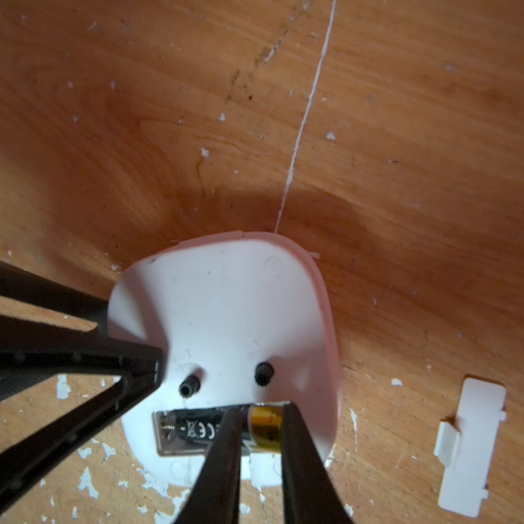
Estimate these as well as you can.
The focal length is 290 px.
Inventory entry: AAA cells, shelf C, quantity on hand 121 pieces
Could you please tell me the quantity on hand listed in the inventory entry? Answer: 121 pieces
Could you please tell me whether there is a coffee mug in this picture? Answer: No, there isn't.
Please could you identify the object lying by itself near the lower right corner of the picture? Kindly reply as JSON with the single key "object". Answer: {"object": "white plastic cover"}
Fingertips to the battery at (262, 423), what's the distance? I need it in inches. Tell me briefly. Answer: Something like 0.3 inches.
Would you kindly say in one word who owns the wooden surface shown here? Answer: Unknown
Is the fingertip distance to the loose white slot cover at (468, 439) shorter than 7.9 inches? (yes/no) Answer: yes
